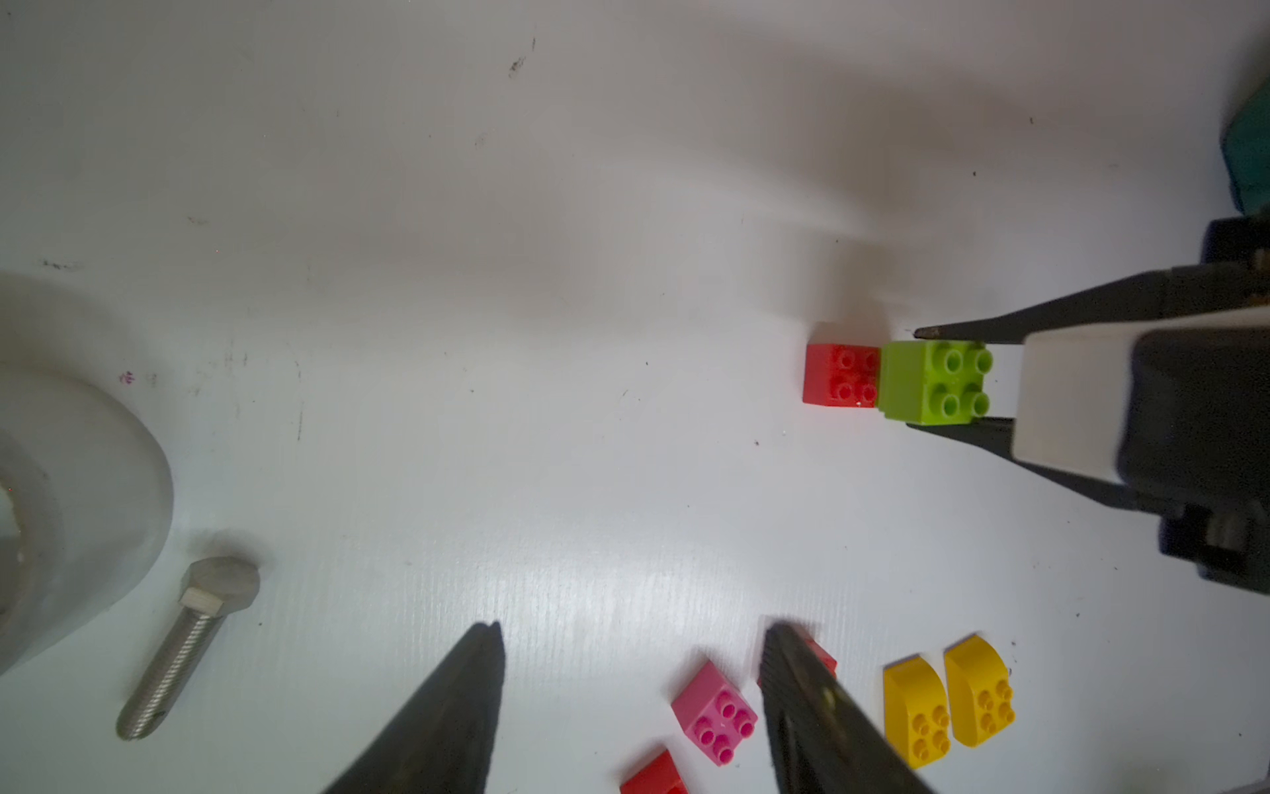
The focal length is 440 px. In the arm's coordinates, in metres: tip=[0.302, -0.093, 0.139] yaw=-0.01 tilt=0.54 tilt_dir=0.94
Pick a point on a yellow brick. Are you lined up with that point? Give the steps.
Yellow brick: pixel (915, 693)
Where the gripper would land: (546, 497)
Gap right in the picture ≈ 0.224 m
Gap up in the picture ≈ -0.132 m
Picture right, in the arm's axes = (cos(yaw), sin(yaw)) = (cos(-0.01), sin(-0.01)) = (1.000, -0.010)
Picture up, in the arm's axes = (-sin(yaw), cos(yaw)) = (0.010, 1.000)
Move = gap right × picture right + gap up × picture up = 0.224 × (1.000, -0.010) + (-0.132) × (0.010, 1.000) = (0.223, -0.134) m
Target = tip + move = (0.302, -0.093) + (0.223, -0.134) = (0.525, -0.227) m
Length of the move = √(0.223² + (-0.134)²) = 0.260 m
Lined up (within 0.02 m)? 0.260 ≥ 0.02, so no
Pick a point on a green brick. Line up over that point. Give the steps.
Green brick: pixel (932, 373)
Where the gripper would land: (546, 497)
Gap right in the picture ≈ 0.175 m
Gap up in the picture ≈ 0.055 m
Picture right, in the arm's axes = (cos(yaw), sin(yaw)) = (cos(-0.01), sin(-0.01)) = (1.000, -0.010)
Picture up, in the arm's axes = (-sin(yaw), cos(yaw)) = (0.010, 1.000)
Move = gap right × picture right + gap up × picture up = 0.175 × (1.000, -0.010) + 0.055 × (0.010, 1.000) = (0.176, 0.053) m
Target = tip + move = (0.302, -0.093) + (0.176, 0.053) = (0.478, -0.040) m
Length of the move = √(0.176² + 0.053²) = 0.184 m
Already lined up (within 0.02 m)? 0.184 ≥ 0.02, so no
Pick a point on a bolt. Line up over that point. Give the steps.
Bolt: pixel (222, 580)
Where the gripper would land: (546, 497)
Gap right in the picture ≈ -0.125 m
Gap up in the picture ≈ -0.017 m
Picture right, in the arm's axes = (cos(yaw), sin(yaw)) = (cos(-0.01), sin(-0.01)) = (1.000, -0.010)
Picture up, in the arm's axes = (-sin(yaw), cos(yaw)) = (0.010, 1.000)
Move = gap right × picture right + gap up × picture up = -0.125 × (1.000, -0.010) + (-0.017) × (0.010, 1.000) = (-0.125, -0.016) m
Target = tip + move = (0.302, -0.093) + (-0.125, -0.016) = (0.177, -0.109) m
Length of the move = √((-0.125)² + (-0.016)²) = 0.126 m
Already lined up (within 0.02 m)? 0.126 ≥ 0.02, so no
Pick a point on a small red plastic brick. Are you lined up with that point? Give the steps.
Small red plastic brick: pixel (840, 376)
Where the gripper would land: (546, 497)
Gap right in the picture ≈ 0.155 m
Gap up in the picture ≈ 0.055 m
Picture right, in the arm's axes = (cos(yaw), sin(yaw)) = (cos(-0.01), sin(-0.01)) = (1.000, -0.010)
Picture up, in the arm's axes = (-sin(yaw), cos(yaw)) = (0.010, 1.000)
Move = gap right × picture right + gap up × picture up = 0.155 × (1.000, -0.010) + 0.055 × (0.010, 1.000) = (0.156, 0.053) m
Target = tip + move = (0.302, -0.093) + (0.156, 0.053) = (0.458, -0.040) m
Length of the move = √(0.156² + 0.053²) = 0.165 m
Lined up (within 0.02 m)? 0.165 ≥ 0.02, so no
